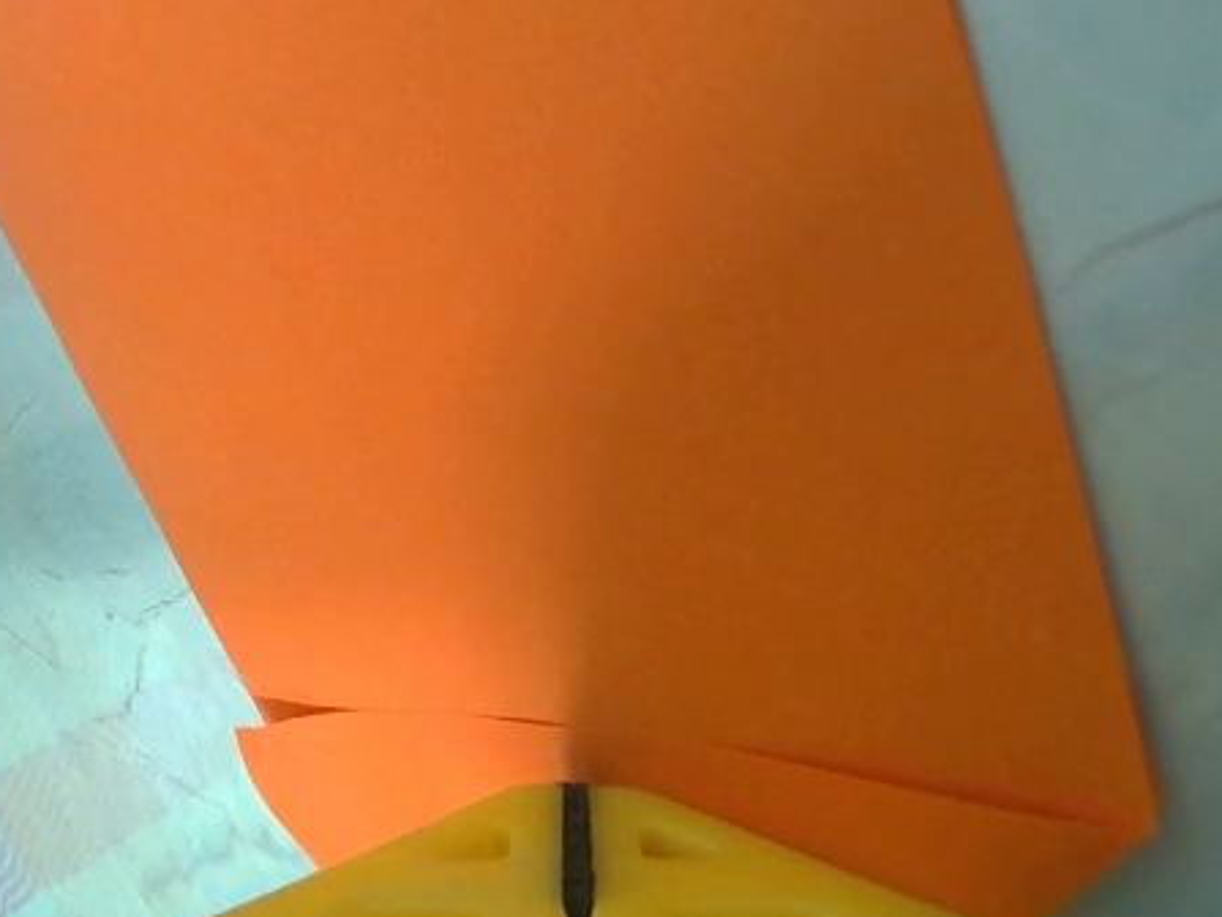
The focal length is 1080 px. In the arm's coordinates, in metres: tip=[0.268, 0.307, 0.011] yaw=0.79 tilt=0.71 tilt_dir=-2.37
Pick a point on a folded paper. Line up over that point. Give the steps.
Folded paper: at (522, 271)
Going straight down, the gripper lands at: (595, 828)
Offset right in the image: about -0.005 m
Offset up in the image: about 0.050 m
Image right, in the arm's axes = (cos(yaw), sin(yaw)) = (cos(0.79), sin(0.79)) = (0.704, 0.710)
Image up, in the arm's axes = (-sin(yaw), cos(yaw)) = (-0.710, 0.704)
Move = offset right * image right + offset up * image up = -0.005 * (0.704, 0.710) + 0.050 * (-0.710, 0.704) = (-0.039, 0.032) m
Target = tip + move = (0.268, 0.307) + (-0.039, 0.032) = (0.229, 0.339) m
Distance to move = sqrt((-0.039)^2 + 0.032^2) = 0.050 m
Lined up before moving (within 0.02 m)? 0.050 >= 0.02, so no
